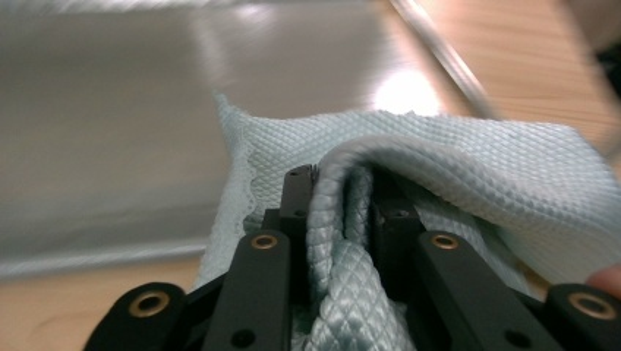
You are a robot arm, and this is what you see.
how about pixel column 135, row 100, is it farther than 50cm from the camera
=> No
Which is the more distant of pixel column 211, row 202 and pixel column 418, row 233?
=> pixel column 211, row 202
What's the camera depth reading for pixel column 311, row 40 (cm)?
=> 26.3
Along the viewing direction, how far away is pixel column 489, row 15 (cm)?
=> 30.7
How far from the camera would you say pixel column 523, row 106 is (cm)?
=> 22.2
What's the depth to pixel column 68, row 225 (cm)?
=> 14.9
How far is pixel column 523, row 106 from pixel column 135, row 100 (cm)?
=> 26.4
